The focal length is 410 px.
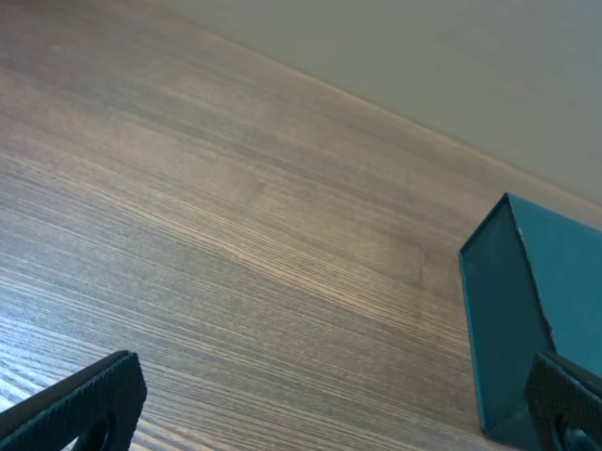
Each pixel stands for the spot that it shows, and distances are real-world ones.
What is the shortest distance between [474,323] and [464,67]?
376mm

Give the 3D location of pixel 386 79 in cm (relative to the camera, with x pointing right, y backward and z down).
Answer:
(12.4, -57.5, -21.0)

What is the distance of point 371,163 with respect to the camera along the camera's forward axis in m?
0.466

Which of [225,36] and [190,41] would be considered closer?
[190,41]

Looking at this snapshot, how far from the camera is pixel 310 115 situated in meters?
0.504

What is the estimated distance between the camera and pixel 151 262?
0.284 meters

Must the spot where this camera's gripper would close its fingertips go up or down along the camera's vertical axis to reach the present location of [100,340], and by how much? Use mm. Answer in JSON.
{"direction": "down", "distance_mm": 30}

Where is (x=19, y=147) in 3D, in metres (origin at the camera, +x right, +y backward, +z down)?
(-0.212, -0.326, -0.059)

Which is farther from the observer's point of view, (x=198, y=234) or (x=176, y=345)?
(x=198, y=234)

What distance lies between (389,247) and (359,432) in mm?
172

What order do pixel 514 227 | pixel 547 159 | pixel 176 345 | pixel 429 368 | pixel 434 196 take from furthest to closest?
pixel 547 159 > pixel 434 196 > pixel 514 227 > pixel 429 368 > pixel 176 345

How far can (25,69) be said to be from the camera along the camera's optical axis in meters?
0.399

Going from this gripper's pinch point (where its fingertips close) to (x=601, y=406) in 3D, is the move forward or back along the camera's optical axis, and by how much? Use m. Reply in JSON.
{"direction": "back", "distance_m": 0.030}

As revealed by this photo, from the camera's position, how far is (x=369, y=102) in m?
0.587

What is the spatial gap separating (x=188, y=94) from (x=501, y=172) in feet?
1.390

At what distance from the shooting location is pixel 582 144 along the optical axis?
0.549 metres

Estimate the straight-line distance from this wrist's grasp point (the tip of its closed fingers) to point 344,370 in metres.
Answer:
0.182

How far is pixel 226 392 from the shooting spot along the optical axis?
0.771 ft

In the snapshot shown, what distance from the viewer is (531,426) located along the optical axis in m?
0.234

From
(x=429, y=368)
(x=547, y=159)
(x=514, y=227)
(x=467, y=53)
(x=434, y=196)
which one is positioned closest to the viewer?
(x=429, y=368)

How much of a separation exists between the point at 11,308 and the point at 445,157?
0.487 m

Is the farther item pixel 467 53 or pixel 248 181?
pixel 467 53

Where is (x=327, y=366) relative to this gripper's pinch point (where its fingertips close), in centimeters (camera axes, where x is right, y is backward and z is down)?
(1.0, -16.9, 5.8)

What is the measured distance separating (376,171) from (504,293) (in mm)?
211

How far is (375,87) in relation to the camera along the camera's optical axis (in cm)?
58.5

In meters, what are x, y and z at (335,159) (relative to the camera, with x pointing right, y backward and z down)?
(0.039, -0.449, -0.073)

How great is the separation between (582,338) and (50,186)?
1.216 ft
